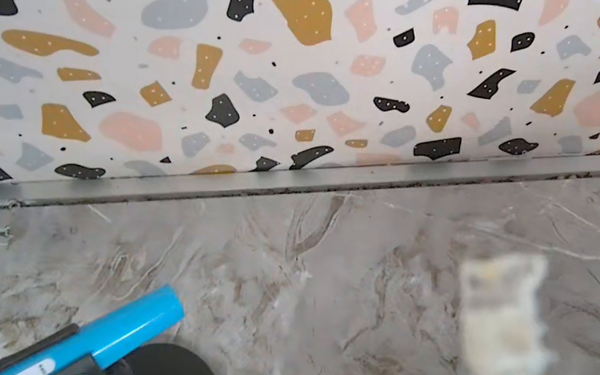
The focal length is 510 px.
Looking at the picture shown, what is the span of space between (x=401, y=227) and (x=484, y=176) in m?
0.125

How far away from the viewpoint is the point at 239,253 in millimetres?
529

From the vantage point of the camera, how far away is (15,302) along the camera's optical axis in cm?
49.5

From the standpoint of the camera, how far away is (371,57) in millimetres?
466

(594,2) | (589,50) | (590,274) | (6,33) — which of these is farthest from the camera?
(590,274)

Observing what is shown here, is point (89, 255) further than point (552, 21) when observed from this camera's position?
Yes

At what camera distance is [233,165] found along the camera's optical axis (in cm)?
56.4

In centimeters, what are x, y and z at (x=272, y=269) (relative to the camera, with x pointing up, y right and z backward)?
(-8.2, -2.8, -52.2)

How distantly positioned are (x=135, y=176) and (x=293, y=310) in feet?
0.710

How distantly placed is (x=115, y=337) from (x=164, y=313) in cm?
2.9

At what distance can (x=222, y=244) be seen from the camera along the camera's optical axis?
0.534m

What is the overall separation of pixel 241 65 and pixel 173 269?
0.657 feet

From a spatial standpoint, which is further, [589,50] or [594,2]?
[589,50]

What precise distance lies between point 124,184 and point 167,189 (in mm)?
46

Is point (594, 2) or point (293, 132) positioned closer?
point (594, 2)

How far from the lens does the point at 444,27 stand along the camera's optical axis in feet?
1.476

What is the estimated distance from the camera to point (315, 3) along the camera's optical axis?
16.31 inches

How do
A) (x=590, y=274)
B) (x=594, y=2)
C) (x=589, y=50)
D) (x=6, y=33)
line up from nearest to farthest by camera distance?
1. (x=6, y=33)
2. (x=594, y=2)
3. (x=589, y=50)
4. (x=590, y=274)

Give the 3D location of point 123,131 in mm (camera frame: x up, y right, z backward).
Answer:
(44, -164, -500)

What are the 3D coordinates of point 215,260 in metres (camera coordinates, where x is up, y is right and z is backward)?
(-0.073, -0.086, -0.524)

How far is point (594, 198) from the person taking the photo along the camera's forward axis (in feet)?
1.921

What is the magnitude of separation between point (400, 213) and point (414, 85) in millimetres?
132

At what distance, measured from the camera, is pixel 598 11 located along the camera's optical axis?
0.456 metres
